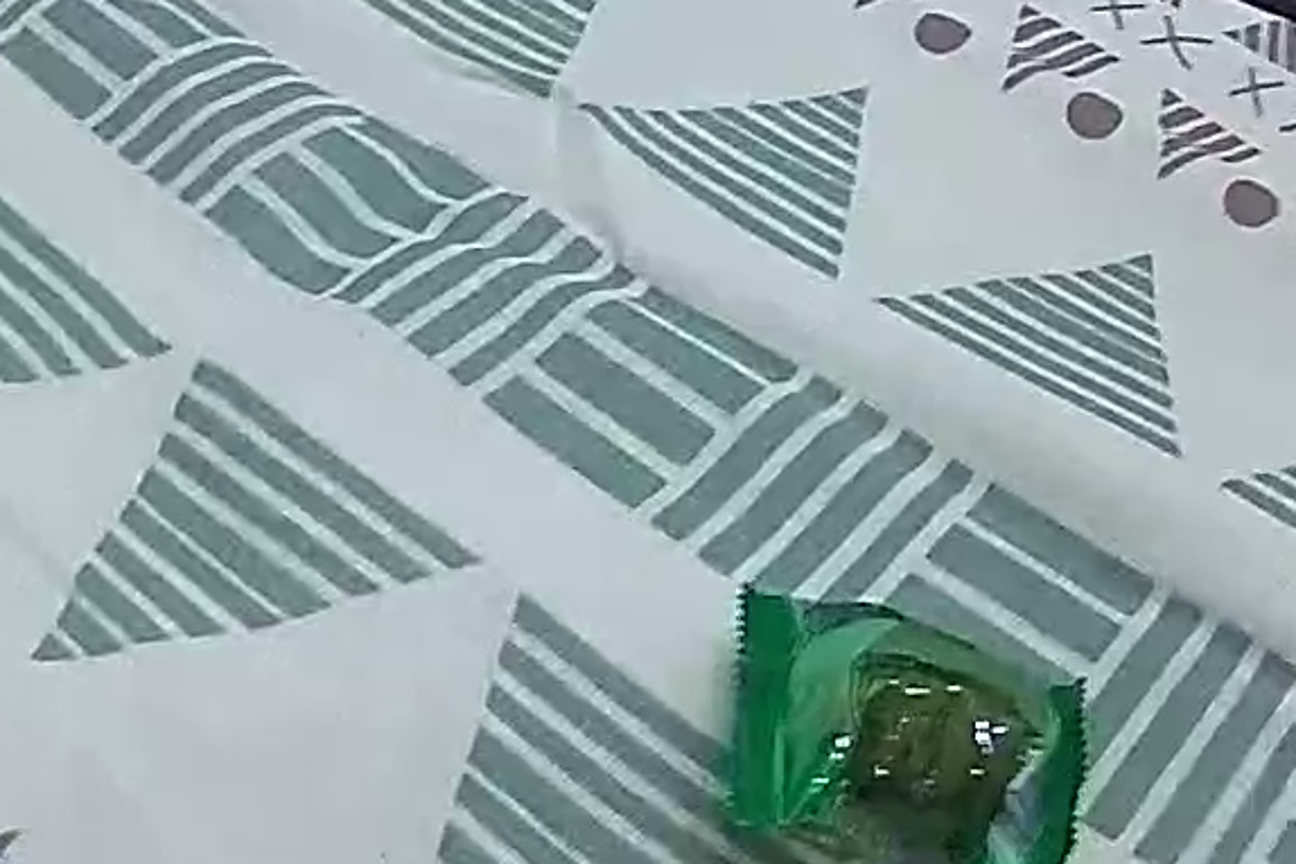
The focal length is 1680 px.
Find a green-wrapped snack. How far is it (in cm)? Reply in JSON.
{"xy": [877, 736], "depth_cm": 24.2}
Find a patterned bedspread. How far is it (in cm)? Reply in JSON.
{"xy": [199, 441], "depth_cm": 31.4}
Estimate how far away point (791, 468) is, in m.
0.315
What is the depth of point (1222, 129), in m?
0.408
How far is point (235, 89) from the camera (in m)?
0.388
